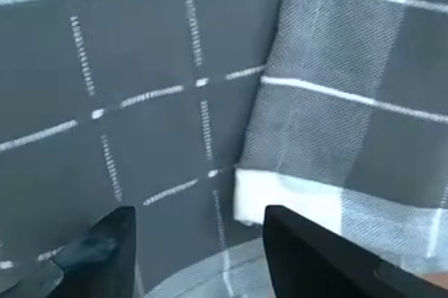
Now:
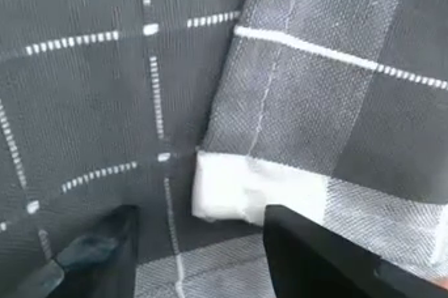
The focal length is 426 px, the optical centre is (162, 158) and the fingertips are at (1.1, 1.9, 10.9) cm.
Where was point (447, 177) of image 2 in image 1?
[436, 186]
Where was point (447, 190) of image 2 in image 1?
[437, 196]
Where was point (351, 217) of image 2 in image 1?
[362, 220]
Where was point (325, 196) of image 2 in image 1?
[340, 203]
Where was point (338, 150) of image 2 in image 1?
[348, 167]
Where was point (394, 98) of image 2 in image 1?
[390, 126]
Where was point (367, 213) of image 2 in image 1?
[374, 216]
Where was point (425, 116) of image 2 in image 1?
[415, 140]
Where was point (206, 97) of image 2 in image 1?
[241, 128]
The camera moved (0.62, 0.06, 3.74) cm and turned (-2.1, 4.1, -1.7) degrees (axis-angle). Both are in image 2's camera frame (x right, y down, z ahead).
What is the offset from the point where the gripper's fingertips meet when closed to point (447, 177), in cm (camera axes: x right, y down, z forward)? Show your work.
In image 1: (436, 186)
Lens distortion: small
With the camera's turn undone = (436, 186) rotated by (2.1, -4.1, 1.7) degrees = (394, 177)
Disparity in x = 394 − 447 = -53 px
Pixels from centre = 394 − 162 = 232 px
Depth = (focal length × move right − pixels from centre × move ahead) / disparity = (426 × 0.62 − 232 × 3.74) / (-53) = (264.12 − 867.68) / (-53) = -603.56 / (-53) = 11.4 cm
Right of the camera = (x − centre x) × depth / focal length = (447 − 162) × 11.4 / 426 = 7.6 cm
Down from the camera = (y − centre y) × depth / focal length = (177 − 158) × 11.4 / 426 = 0.5 cm
Offset = (right, down, depth) − fingertips = (7.6, 0.5, 11.4) − (1.1, 1.9, 10.9) = (6.5, -1.4, 0.5) cm
Between the fingers? no
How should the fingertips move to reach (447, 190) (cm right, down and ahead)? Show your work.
In image 1: (437, 196)
Lens distortion: small
With the camera's turn undone = (437, 196) rotated by (2.1, -4.1, 1.7) degrees = (394, 186)
Disparity in x = 394 − 447 = -53 px
Pixels from centre = 394 − 162 = 232 px
Depth = (focal length × move right − pixels from centre × move ahead) / disparity = (426 × 0.62 − 232 × 3.74) / (-53) = (264.12 − 867.68) / (-53) = -603.56 / (-53) = 11.4 cm
Right of the camera = (x − centre x) × depth / focal length = (447 − 162) × 11.4 / 426 = 7.6 cm
Down from the camera = (y − centre y) × depth / focal length = (190 − 158) × 11.4 / 426 = 0.9 cm
Offset = (right, down, depth) − fingertips = (7.6, 0.9, 11.4) − (1.1, 1.9, 10.9) = (6.5, -1.0, 0.5) cm
Between the fingers? no
